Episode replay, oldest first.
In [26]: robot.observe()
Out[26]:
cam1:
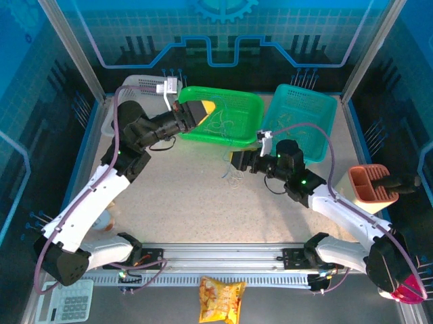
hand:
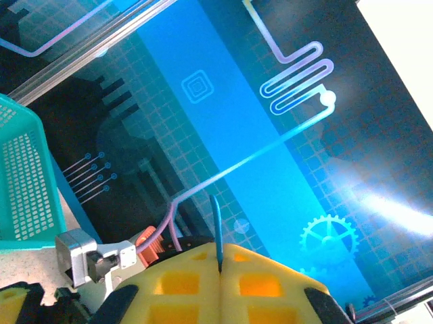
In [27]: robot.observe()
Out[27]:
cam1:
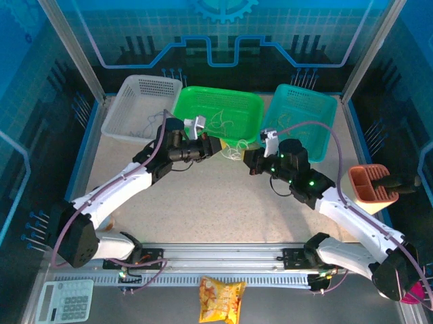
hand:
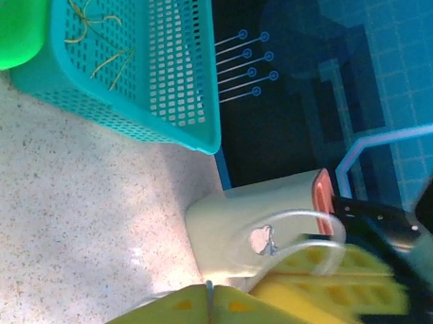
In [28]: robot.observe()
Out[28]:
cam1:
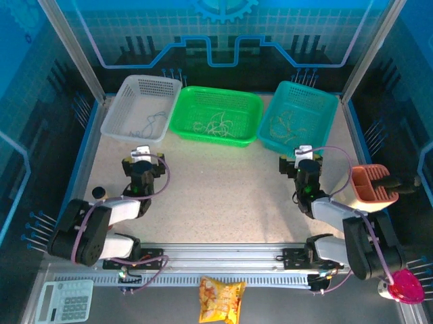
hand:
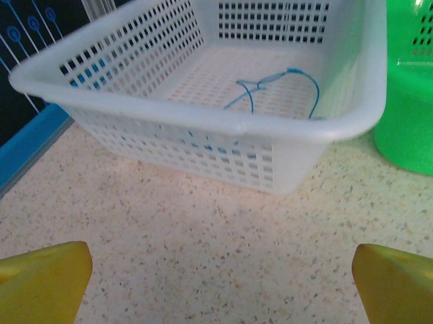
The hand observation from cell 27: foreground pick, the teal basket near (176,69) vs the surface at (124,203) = the surface at (124,203)
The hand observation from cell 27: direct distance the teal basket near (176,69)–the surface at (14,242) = 31.0 cm
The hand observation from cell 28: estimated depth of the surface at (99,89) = 26.9 cm
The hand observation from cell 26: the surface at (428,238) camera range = 67.1 cm
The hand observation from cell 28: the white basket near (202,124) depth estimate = 13.2 cm
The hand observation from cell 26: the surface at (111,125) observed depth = 76.6 cm
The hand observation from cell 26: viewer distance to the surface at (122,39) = 74.8 cm
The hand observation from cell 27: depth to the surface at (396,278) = 16.5 cm
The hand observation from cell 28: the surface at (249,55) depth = 39.8 cm
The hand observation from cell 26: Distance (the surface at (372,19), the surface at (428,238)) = 57.9 cm
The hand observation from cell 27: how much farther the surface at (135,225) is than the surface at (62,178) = 8.5 cm
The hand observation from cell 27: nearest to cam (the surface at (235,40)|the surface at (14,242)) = the surface at (14,242)
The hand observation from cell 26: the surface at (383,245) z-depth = 68.7 cm
